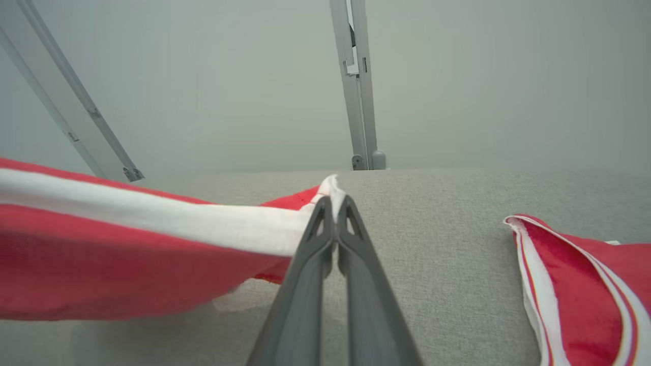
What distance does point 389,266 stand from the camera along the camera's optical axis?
0.260m

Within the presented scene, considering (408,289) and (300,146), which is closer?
(408,289)

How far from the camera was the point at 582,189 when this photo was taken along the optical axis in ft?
1.031

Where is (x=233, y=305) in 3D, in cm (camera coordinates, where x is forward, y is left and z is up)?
(25.5, 9.3, -12.5)

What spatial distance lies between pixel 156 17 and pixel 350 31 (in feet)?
1.834

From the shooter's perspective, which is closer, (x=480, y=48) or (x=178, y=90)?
(x=480, y=48)

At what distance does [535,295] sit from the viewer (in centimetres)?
19.8

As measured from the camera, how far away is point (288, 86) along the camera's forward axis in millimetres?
707

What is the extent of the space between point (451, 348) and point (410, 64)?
1.954 feet

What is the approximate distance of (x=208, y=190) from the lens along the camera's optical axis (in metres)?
0.476

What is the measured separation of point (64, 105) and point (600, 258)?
1406mm

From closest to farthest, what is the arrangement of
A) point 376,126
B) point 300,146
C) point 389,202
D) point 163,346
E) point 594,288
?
point 594,288, point 163,346, point 389,202, point 376,126, point 300,146

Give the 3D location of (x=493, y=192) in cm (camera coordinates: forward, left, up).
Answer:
(33.4, -22.7, -1.3)

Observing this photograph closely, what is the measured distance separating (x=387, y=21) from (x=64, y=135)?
1.145 m

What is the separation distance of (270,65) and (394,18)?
13.24 inches

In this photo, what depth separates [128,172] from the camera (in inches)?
42.35

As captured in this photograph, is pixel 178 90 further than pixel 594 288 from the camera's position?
Yes

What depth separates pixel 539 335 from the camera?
0.175 metres

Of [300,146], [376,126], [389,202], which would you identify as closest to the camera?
[389,202]

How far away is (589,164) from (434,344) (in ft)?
2.405

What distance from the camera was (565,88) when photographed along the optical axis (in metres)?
0.533

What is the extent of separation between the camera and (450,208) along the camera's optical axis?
1.044 ft

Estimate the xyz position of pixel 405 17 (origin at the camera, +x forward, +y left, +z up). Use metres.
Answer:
(0.551, -0.181, 0.372)
